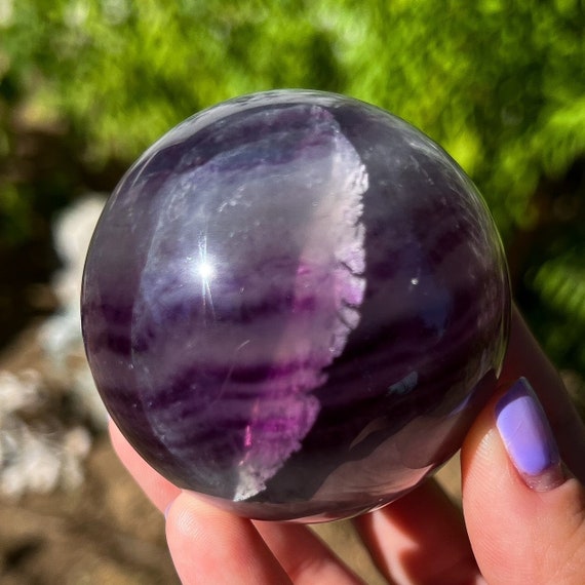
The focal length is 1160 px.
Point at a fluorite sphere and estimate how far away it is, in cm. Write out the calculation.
Pixel: (295, 306)
Edges: (245, 96), (344, 515)
Apparent size = sqrt((344 - 245)^2 + (515 - 96)^2) = 431 px
Actual size: about 6.0 cm
Depth = focal length * actual size / apparent size = 1160 * 6.0 / 431 = 16.1 cm
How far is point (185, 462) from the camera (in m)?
0.17
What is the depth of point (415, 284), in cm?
15.9
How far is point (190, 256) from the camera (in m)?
0.16
